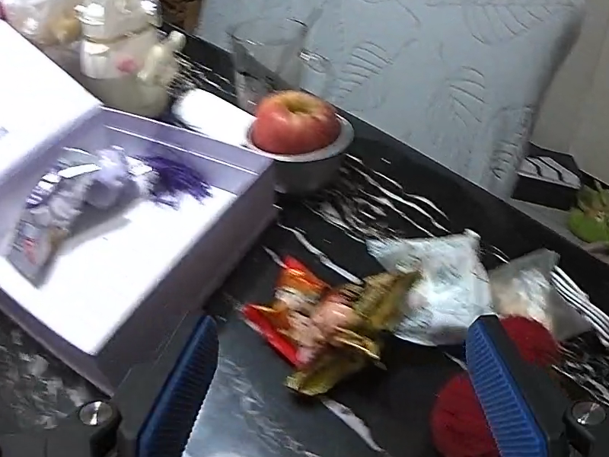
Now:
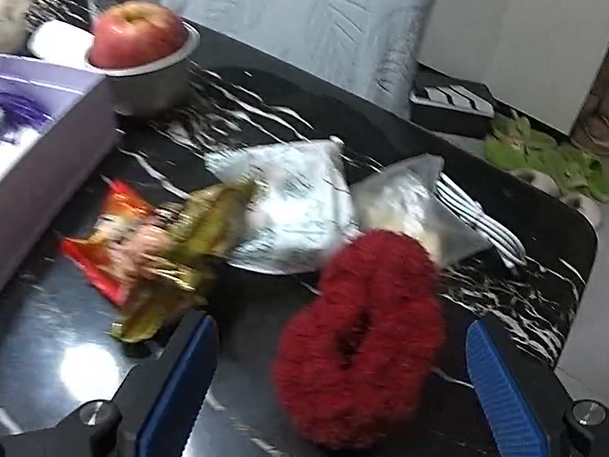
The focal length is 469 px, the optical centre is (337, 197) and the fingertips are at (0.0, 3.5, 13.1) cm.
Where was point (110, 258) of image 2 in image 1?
[291, 324]
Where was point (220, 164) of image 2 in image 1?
[382, 251]
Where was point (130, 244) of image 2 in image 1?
[318, 316]
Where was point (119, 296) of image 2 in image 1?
[298, 357]
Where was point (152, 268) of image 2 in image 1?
[342, 338]
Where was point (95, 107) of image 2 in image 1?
[264, 187]
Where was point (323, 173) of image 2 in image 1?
[470, 266]
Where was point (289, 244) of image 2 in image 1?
[443, 322]
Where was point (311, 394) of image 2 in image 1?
[463, 438]
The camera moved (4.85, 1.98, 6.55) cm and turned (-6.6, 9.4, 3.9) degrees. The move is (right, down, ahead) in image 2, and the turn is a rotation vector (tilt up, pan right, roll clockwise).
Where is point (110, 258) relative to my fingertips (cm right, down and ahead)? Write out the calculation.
Same point in image 1: (291, 324)
Lens distortion: too large to triangulate
Estimated depth ≈ 23.4 cm
Right of the camera ≈ -12.4 cm
Down from the camera ≈ 3.4 cm
From the fingertips = (right, down, depth) - fingertips = (-12.4, 3.4, 23.4) - (0.0, 3.5, 13.1) = (-12.4, -0.1, 10.3) cm
Between the fingers? no
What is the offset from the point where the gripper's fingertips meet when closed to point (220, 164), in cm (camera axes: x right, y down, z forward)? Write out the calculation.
Same point in image 1: (382, 251)
Lens distortion: small
Corrected for the turn = (382, 251) rotated by (6.6, -9.4, -3.9) degrees = (307, 196)
Disparity in x = 307 - 220 = 87 px
Pixels from centre = 307 - 337 = -30 px
Depth = (focal length × move right - pixels from centre × move ahead) / disparity = (469 × 4.85 - (-30) × 6.55) / 87 = (2274.65 - (-196.5)) / 87 = 2471.15 / 87 = 28.4 cm
Right of the camera ≈ -7.3 cm
Down from the camera ≈ -2.0 cm
From the fingertips = (right, down, depth) - fingertips = (-7.3, -2.0, 28.4) - (0.0, 3.5, 13.1) = (-7.3, -5.5, 15.3) cm
Between the fingers? no
